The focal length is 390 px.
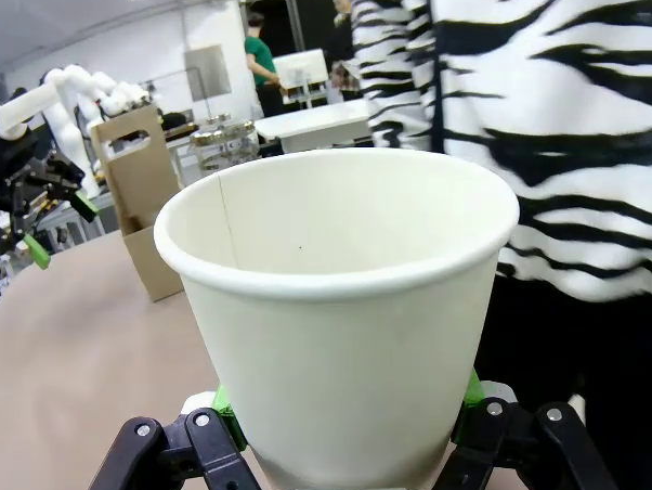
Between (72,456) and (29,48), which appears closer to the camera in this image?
(72,456)

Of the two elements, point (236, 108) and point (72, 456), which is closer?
point (72, 456)

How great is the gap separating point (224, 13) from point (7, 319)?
623.8 centimetres

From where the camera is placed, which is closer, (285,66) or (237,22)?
(285,66)

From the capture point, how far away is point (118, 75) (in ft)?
16.50

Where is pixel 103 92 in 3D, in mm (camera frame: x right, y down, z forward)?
(-1291, -892, 1916)

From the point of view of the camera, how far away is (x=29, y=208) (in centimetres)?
33.4

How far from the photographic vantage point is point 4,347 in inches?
16.08

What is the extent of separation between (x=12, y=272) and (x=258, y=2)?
5.46m

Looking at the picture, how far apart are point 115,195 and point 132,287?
0.13 m

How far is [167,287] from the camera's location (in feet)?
1.50

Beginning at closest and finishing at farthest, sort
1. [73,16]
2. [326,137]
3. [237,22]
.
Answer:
[326,137], [73,16], [237,22]

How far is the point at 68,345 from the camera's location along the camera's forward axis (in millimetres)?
394

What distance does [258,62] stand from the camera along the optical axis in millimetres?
3765

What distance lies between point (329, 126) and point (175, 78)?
16.388ft

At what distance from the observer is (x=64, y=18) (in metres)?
3.68

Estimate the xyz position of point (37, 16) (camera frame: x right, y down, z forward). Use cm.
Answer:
(-342.5, -274.1, 316.9)

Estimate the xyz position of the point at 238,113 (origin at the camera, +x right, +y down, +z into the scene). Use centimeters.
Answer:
(-137.9, -209.0, 590.9)

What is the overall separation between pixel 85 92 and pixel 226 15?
4408 millimetres

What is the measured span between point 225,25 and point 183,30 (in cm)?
67.3

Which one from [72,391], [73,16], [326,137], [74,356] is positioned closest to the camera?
[72,391]

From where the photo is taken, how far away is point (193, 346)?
36.2cm

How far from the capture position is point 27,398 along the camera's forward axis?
31.2 cm
